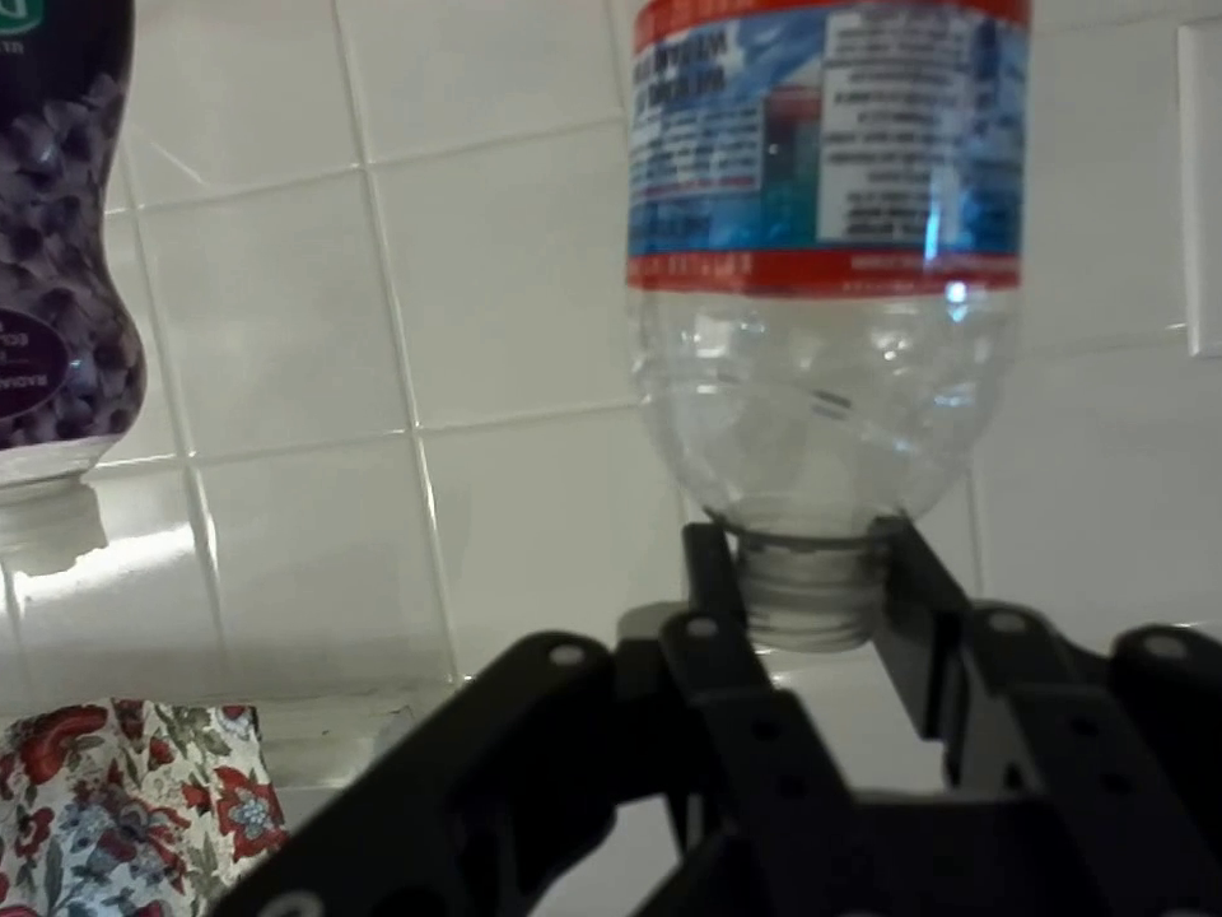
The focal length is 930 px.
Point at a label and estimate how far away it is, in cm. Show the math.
Pixel: (828, 112)
Edge pixels: (633, 149), (1024, 149)
Size in the image = 1024 − 633 = 391 px
True size ≈ 5.8 cm
Distance from the camera = focal length × true size / size in the image = 930 × 5.8 / 391 = 13.8 cm
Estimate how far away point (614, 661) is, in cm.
12.6
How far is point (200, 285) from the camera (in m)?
0.398
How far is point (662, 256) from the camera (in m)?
0.144
